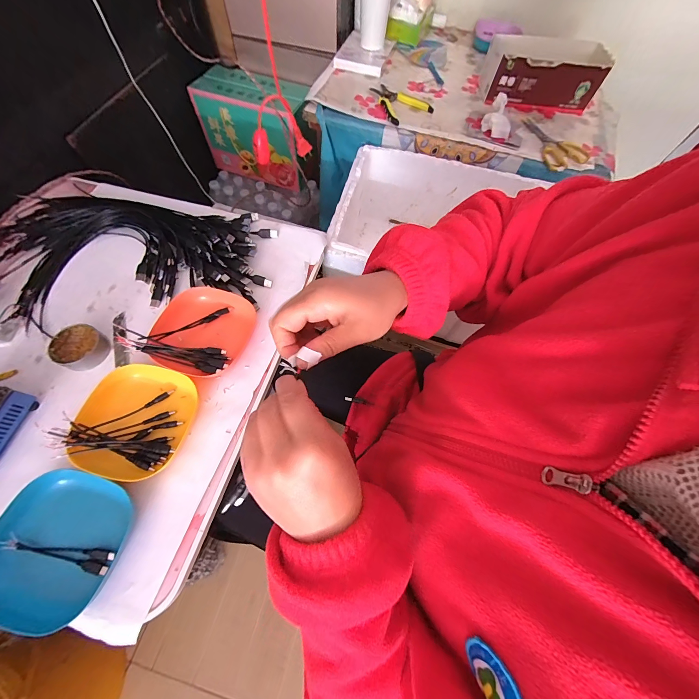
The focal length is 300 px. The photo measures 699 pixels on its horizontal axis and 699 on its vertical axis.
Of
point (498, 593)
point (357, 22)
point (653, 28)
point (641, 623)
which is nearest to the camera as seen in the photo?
point (641, 623)

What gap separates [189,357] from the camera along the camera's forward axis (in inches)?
16.79

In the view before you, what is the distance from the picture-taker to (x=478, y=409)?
0.767 ft

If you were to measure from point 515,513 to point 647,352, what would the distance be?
0.117 meters

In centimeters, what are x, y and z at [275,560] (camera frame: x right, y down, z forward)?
(-5.3, 15.0, 21.1)

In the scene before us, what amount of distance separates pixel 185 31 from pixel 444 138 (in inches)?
28.11

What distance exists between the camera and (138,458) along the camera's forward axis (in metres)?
0.367

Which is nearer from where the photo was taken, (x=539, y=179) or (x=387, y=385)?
(x=387, y=385)

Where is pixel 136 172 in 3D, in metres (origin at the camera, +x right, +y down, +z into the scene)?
(-0.525, -0.436, 0.729)

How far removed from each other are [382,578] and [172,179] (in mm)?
1016

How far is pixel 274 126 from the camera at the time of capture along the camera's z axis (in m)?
0.833

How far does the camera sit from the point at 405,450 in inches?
11.76

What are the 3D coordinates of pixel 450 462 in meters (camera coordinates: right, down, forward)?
(0.081, 0.091, 0.238)

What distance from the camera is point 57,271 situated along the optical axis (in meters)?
0.500

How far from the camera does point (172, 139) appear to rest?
31.39 inches

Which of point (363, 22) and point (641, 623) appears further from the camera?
point (363, 22)

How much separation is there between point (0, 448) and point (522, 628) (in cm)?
57.0

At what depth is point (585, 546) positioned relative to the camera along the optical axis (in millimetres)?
148

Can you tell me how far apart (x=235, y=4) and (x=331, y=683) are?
1.278m

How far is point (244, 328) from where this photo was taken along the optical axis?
46.4 cm

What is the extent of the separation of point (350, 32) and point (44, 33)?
0.697 metres

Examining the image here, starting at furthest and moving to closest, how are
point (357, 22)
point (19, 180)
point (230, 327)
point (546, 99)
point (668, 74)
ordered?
1. point (668, 74)
2. point (357, 22)
3. point (546, 99)
4. point (19, 180)
5. point (230, 327)
